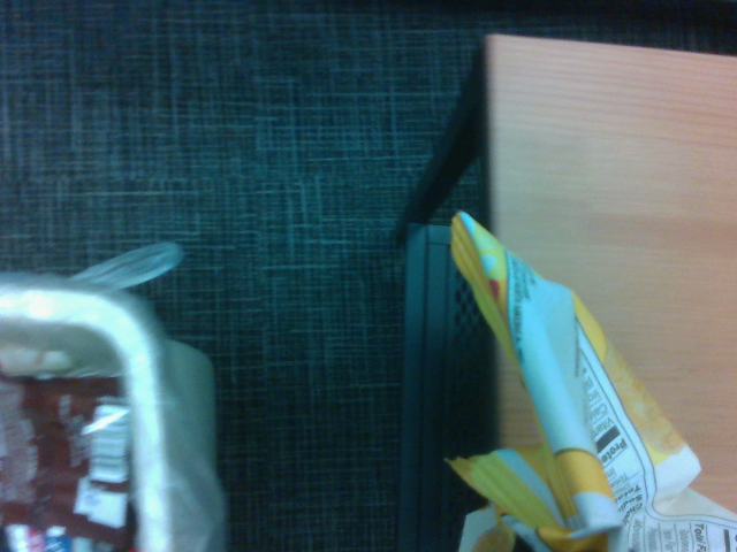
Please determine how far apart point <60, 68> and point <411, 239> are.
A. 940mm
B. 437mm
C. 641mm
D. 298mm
B. 437mm
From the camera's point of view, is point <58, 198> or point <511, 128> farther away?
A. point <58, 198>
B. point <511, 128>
A. point <58, 198>
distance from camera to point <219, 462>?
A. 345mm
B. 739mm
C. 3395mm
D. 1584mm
B. 739mm
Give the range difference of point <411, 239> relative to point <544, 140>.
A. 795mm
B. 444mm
B. 444mm
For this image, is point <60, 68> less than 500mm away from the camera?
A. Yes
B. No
B. No
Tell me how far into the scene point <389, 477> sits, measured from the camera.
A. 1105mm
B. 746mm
B. 746mm
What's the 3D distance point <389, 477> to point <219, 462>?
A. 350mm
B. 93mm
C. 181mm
C. 181mm
